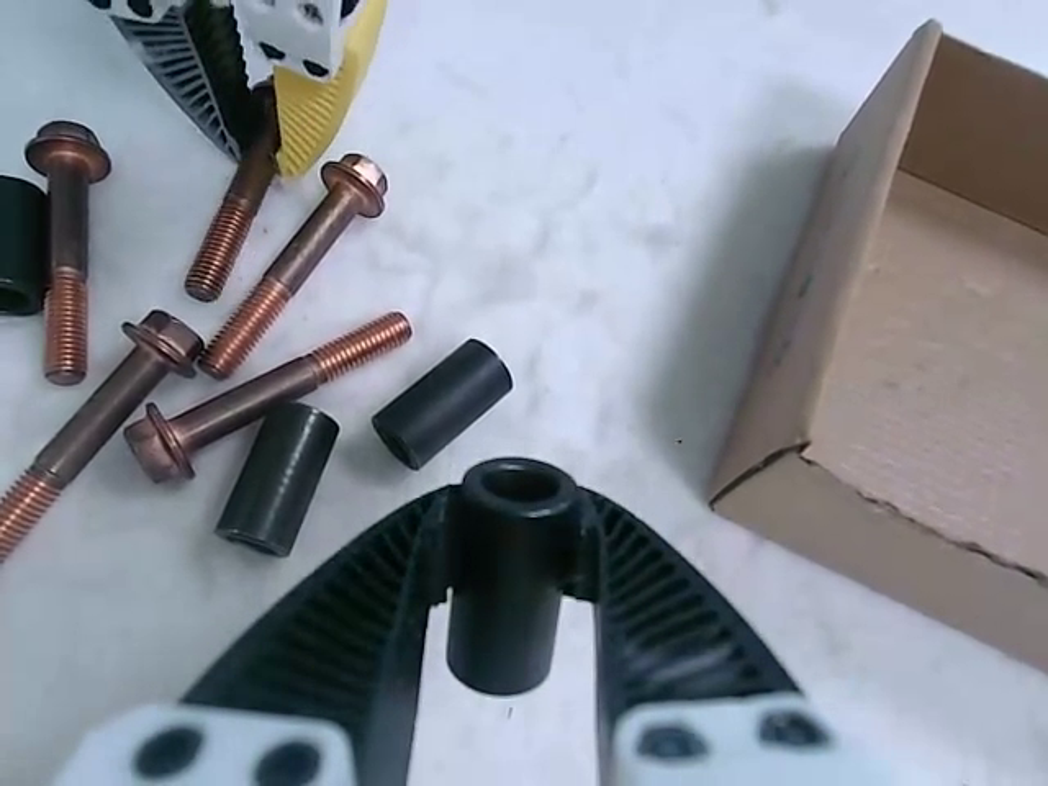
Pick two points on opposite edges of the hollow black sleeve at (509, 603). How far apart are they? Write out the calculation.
True size ~ 4.2 cm
Opposite edges: (505, 695), (516, 459)
Size in the image = sqrt((516 - 505)**2 + (695 - 459)**2) = 236 px
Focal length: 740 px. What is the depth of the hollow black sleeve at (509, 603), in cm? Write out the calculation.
Depth = focal length * true size / size in the image = 740 * 4.2 / 236 = 13.2 cm
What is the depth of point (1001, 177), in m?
0.245
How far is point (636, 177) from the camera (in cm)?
24.5
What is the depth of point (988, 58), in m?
0.217
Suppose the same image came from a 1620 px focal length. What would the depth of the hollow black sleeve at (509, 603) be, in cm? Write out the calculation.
Depth = focal length * true size / size in the image = 1620 * 4.2 / 236 = 28.8 cm
